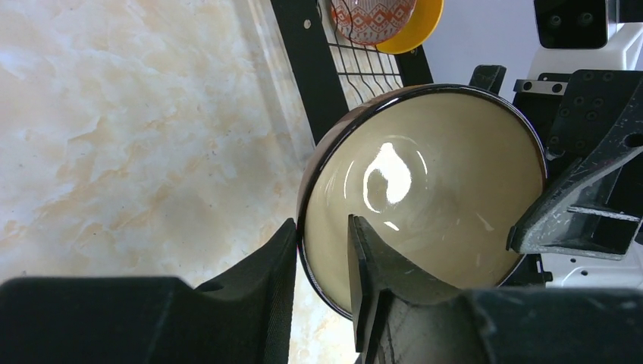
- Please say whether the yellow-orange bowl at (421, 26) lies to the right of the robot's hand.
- Yes.
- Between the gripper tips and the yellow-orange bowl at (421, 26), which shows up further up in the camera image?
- The yellow-orange bowl at (421, 26).
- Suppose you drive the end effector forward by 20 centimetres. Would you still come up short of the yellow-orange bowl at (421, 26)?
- Yes.
